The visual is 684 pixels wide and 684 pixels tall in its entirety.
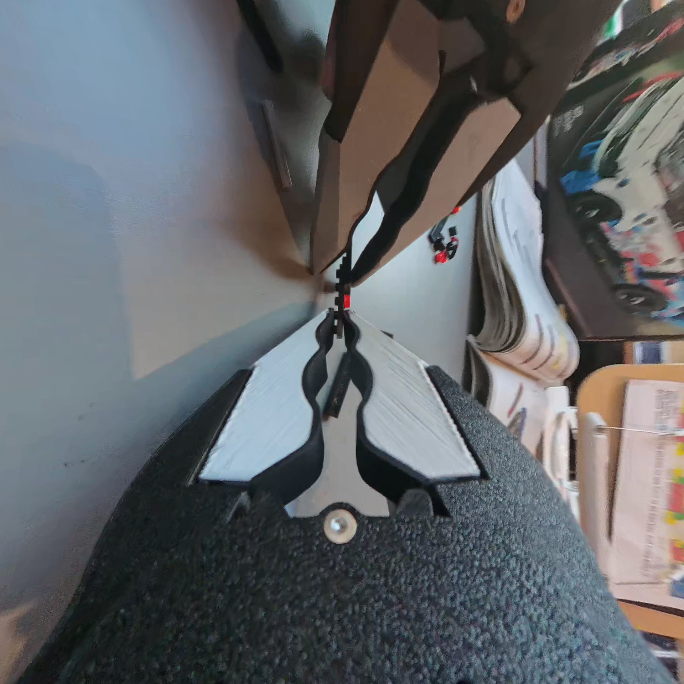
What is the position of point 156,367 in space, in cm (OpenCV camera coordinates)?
(-7.0, 1.0, 10.8)

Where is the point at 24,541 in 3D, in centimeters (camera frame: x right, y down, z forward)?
(-9.3, 5.9, 8.4)

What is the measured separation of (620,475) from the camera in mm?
359

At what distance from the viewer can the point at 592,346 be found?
1.239 metres

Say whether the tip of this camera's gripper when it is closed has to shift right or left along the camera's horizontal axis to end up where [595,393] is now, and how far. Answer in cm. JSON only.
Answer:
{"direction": "right", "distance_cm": 32.5}

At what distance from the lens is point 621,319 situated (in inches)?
15.74

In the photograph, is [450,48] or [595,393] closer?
[450,48]

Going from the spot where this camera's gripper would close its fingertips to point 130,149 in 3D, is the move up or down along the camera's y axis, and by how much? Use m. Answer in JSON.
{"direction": "up", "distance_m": 0.056}

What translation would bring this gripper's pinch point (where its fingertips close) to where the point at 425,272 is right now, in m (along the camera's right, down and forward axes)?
(0.068, -0.042, 0.081)

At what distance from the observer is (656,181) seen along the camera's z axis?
0.389m

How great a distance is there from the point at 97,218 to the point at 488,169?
0.512ft

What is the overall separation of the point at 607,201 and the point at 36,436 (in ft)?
2.088

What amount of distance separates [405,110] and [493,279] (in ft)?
0.689

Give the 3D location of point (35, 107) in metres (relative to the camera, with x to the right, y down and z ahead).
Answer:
(-0.094, -0.072, 0.088)

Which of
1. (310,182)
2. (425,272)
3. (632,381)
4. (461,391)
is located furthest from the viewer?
(632,381)

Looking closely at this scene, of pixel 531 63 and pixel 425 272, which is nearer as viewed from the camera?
pixel 531 63

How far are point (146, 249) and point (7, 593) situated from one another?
11.1 cm

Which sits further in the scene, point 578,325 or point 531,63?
point 578,325

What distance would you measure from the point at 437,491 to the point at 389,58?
12.4 centimetres

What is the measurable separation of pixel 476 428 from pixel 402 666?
5.1 cm

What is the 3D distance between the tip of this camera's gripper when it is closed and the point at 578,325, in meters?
0.456

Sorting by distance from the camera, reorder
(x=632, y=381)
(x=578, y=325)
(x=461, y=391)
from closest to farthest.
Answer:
(x=461, y=391), (x=632, y=381), (x=578, y=325)

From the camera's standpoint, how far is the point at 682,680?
1.157 meters

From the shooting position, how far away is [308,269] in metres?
0.156

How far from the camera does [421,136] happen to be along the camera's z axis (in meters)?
0.134

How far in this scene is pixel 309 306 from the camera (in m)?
0.156

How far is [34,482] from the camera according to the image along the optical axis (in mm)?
86
